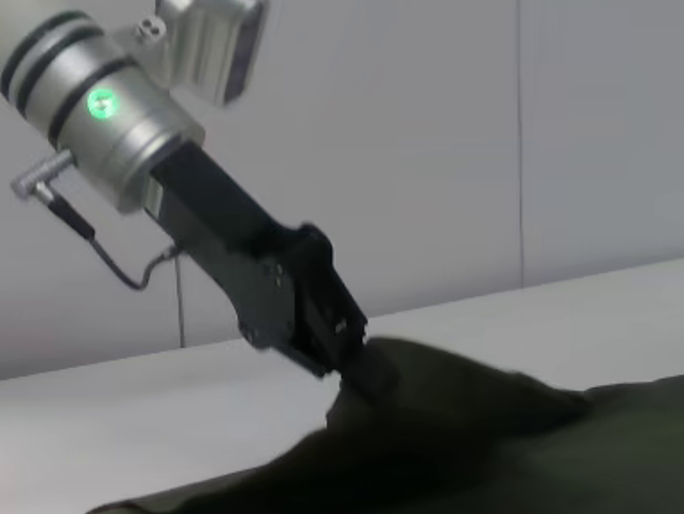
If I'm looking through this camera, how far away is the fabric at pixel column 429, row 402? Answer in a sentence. It's about 0.621 metres away.
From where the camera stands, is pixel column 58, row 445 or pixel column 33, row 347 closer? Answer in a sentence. Pixel column 58, row 445 is the nearer one.
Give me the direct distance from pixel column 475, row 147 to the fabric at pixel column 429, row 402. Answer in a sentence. They're about 0.510 metres apart.
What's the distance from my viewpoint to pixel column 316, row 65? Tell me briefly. Maybe 0.985 metres.
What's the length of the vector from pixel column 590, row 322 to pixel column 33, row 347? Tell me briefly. Somewhere around 0.478 metres.
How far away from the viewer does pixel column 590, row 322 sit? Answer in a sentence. I'd estimate 0.965 metres.
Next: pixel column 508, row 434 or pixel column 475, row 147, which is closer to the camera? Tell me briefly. pixel column 508, row 434
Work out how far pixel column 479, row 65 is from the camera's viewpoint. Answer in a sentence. The camera is 1.076 metres from pixel column 479, row 65.
